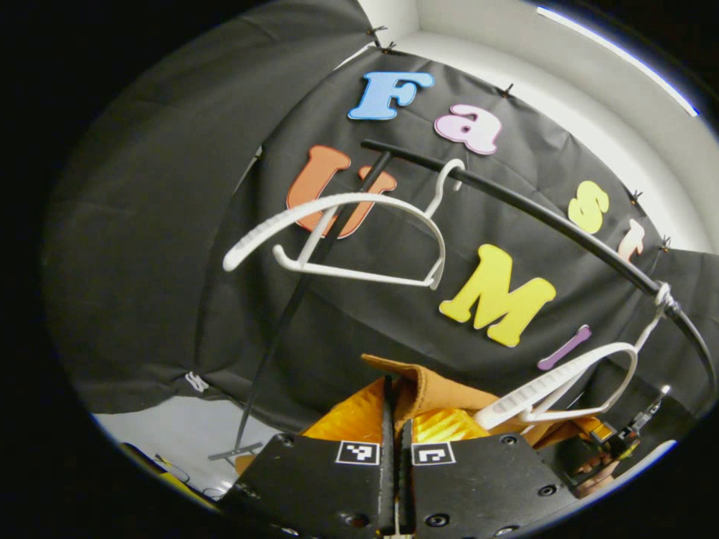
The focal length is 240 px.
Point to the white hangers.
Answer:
[340, 239]

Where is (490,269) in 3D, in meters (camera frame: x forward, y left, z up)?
(0.669, -0.409, 0.000)

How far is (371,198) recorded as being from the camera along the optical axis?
0.559 feet

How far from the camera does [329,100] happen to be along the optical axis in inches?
26.21

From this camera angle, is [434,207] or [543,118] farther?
[543,118]

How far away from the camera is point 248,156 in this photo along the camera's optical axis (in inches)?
25.94

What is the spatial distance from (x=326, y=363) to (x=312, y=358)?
54mm

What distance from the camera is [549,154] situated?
1.920 feet

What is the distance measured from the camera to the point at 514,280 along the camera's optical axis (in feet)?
2.187

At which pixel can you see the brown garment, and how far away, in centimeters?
[437, 394], 9.3 centimeters

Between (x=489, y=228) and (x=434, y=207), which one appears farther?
(x=489, y=228)

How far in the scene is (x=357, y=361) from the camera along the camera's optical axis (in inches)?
31.66

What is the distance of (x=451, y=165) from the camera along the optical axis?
0.232 meters

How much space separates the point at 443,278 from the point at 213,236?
0.794m

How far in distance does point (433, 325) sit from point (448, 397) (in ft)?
2.236

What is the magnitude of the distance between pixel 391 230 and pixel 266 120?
2.022 feet

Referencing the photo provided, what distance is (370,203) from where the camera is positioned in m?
0.697

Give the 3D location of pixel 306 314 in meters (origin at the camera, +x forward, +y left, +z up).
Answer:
(0.785, 0.182, -0.168)

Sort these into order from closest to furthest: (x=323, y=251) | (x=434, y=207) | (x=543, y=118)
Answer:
1. (x=434, y=207)
2. (x=323, y=251)
3. (x=543, y=118)
